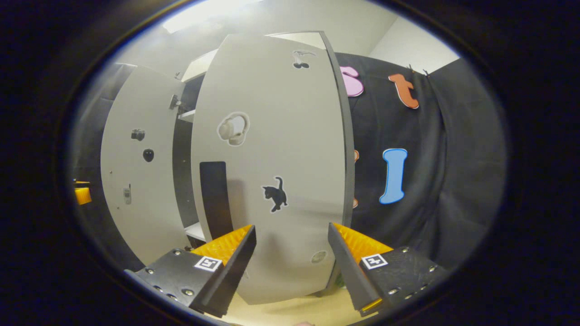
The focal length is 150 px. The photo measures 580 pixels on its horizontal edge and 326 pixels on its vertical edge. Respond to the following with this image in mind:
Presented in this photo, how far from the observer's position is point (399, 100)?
0.535 meters

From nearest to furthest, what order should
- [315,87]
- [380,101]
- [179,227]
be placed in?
[315,87], [179,227], [380,101]

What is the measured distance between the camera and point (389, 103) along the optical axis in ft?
1.791

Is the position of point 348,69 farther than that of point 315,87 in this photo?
Yes

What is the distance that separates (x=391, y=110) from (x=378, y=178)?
0.399 m

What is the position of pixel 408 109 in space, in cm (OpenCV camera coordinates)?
(63.5, -35.0, 53.3)

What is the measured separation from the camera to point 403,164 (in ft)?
1.862

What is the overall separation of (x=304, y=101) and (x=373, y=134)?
0.494 metres

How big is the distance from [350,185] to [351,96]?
55.1 centimetres

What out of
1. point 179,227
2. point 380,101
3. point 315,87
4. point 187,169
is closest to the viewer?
point 315,87

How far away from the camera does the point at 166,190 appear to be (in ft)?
1.058

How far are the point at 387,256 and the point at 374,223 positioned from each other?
2.349ft

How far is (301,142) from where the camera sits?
0.242m

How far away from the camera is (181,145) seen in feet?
1.302

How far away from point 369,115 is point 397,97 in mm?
257

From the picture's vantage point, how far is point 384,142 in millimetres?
572

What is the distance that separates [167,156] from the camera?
333 mm

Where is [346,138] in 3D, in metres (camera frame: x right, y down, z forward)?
(0.107, -0.061, 0.258)

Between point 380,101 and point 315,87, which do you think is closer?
point 315,87

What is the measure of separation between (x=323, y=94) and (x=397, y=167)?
0.590 m

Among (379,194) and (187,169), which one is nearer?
(187,169)

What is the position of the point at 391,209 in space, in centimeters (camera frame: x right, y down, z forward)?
(53.4, 25.7, 59.8)

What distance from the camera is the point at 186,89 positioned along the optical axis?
0.358m
